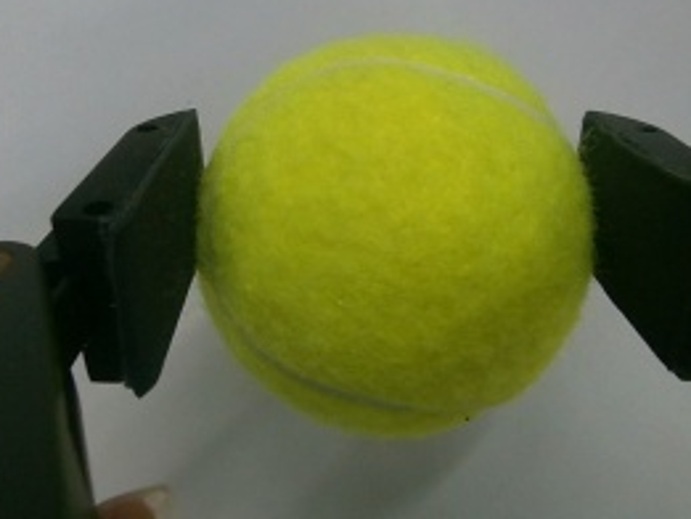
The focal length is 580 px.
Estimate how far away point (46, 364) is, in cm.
5.9
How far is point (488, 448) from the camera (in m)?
0.14
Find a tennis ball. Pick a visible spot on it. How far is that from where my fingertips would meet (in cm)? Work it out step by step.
Where the fingertips would meet: pixel (377, 176), depth: about 10.8 cm
Tennis ball: pixel (395, 234), depth: about 8.6 cm
Forward = object depth - fingertip depth = 8.6 - 10.8 = -2.2 cm
Right of the fingertips: about 0.2 cm
Down from the fingertips: about 1.0 cm
Distance = sqrt(forward^2 + right^2 + down^2) = sqrt((-2.2)^2 + 0.2^2 + 1.0^2) = 2.4 cm
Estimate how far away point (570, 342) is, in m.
0.15
